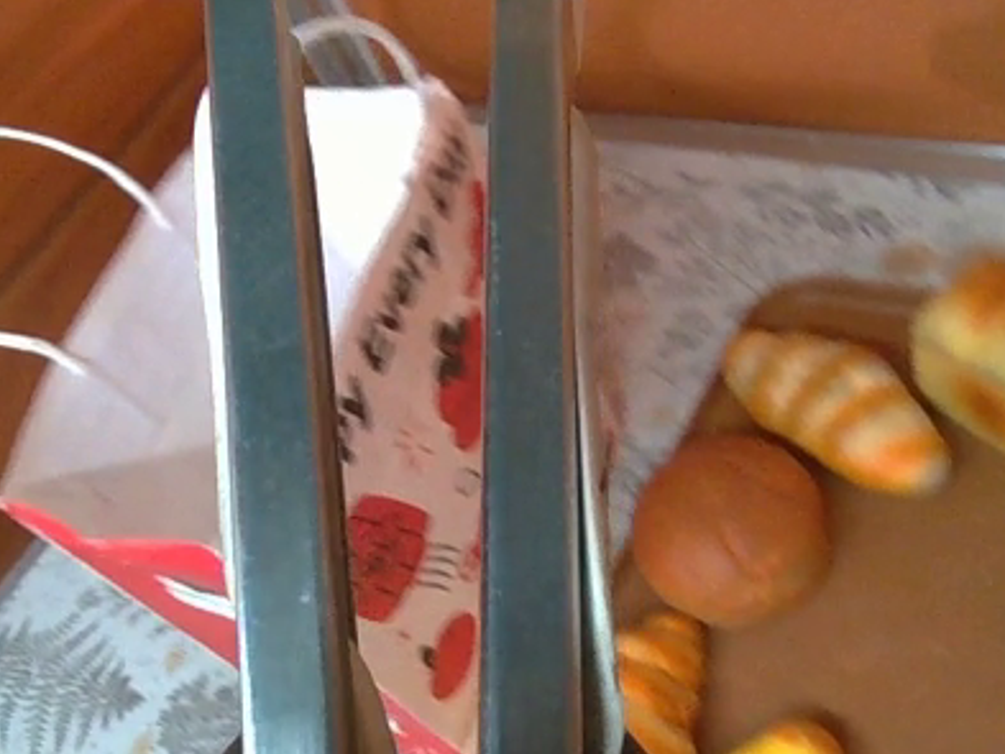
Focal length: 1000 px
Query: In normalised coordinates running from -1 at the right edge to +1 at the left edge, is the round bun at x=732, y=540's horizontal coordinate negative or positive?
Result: negative
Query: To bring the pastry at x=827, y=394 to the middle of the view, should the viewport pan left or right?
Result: right
